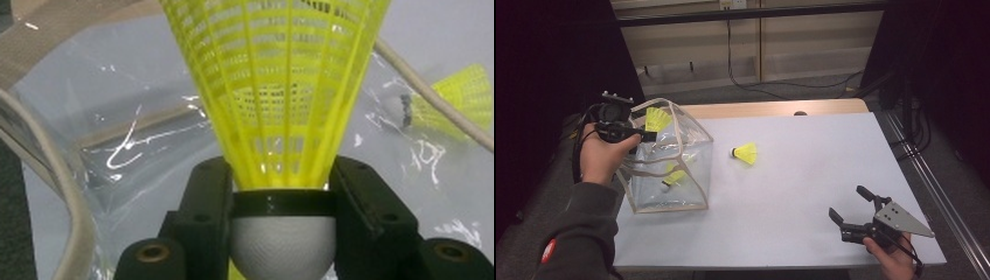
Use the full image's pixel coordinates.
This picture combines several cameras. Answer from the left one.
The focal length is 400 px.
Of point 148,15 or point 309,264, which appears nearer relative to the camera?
point 309,264

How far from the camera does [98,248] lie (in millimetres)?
288

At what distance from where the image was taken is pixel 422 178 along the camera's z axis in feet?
1.103

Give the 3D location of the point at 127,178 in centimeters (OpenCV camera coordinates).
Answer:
(-9.4, 3.1, 31.0)

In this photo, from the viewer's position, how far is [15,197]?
998mm

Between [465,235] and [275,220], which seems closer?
[275,220]

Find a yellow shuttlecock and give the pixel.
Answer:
(278,66)

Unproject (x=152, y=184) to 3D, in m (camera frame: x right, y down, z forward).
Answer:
(-0.076, 0.036, 0.310)

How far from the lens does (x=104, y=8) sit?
0.259 m

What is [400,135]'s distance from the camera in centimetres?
35.2

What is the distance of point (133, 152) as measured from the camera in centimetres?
31.9

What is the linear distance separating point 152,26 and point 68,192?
288mm

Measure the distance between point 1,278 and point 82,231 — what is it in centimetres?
101.9

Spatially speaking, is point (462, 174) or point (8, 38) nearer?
point (8, 38)

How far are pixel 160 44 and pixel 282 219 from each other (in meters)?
0.312

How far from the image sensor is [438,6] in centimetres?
42.2

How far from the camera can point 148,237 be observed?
29.3 cm

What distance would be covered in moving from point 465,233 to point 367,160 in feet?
0.320
